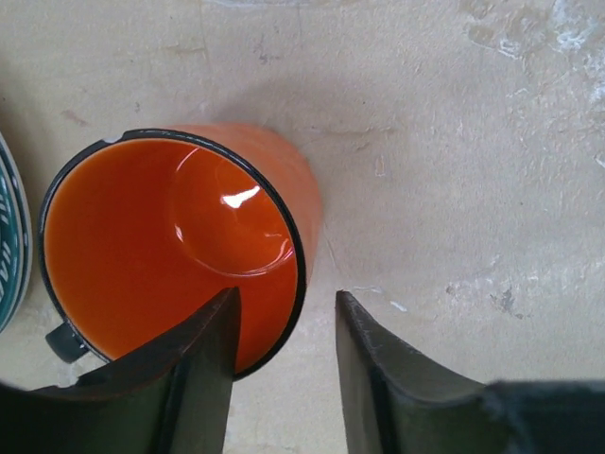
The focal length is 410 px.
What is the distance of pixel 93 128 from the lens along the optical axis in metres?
0.211

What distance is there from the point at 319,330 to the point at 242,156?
136 mm

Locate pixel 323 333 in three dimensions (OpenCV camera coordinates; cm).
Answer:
(1.2, 5.8, 22.3)

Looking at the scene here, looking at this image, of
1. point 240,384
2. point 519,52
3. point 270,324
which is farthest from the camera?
point 240,384

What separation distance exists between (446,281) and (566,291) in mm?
57

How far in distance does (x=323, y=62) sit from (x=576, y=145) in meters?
0.117

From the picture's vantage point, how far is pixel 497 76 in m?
0.173

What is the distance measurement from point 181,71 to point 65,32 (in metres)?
0.062

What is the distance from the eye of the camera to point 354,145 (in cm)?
19.1

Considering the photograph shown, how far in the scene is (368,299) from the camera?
213 mm

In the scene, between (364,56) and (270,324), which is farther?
(364,56)

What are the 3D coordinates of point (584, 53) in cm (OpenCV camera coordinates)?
(11.6, -7.1, 16.5)

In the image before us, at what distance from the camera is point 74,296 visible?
0.140 meters

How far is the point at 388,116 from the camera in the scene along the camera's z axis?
7.29 inches

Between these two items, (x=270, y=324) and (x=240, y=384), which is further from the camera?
(x=240, y=384)

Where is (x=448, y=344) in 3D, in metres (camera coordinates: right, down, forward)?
(0.077, 0.062, 0.213)

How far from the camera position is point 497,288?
0.655 feet

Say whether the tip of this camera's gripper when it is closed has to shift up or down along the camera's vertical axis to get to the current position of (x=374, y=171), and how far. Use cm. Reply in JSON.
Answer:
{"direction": "up", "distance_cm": 5.1}

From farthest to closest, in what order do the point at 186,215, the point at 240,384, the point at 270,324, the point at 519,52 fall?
the point at 240,384, the point at 186,215, the point at 519,52, the point at 270,324

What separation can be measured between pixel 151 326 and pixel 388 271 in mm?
114

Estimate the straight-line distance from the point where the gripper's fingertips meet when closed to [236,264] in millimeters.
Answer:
63

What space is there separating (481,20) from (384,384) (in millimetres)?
163

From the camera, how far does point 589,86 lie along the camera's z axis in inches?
6.61

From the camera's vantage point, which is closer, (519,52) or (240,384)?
(519,52)

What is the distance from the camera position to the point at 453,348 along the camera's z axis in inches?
8.38

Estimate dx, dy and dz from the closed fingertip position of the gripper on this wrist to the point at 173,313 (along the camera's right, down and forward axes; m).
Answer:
(-0.048, 0.011, 0.020)

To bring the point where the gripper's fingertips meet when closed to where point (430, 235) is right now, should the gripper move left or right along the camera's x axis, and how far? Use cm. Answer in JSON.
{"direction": "right", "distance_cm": 6.8}
